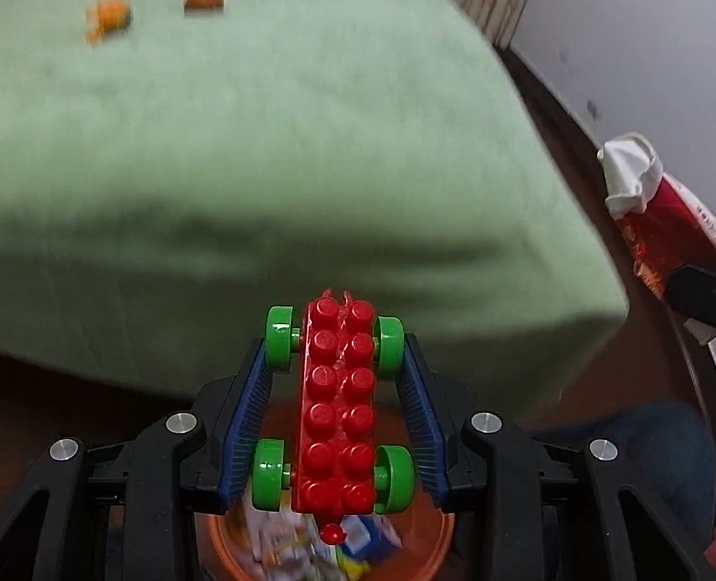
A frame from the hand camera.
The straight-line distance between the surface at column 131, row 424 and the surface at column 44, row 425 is 18.0 cm.
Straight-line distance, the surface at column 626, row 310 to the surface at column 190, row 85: 41.8 cm.
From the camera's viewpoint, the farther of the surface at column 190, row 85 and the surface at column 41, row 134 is the surface at column 190, row 85.
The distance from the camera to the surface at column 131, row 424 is 57.8 cm.
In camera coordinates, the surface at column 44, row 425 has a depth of 52.4 cm.
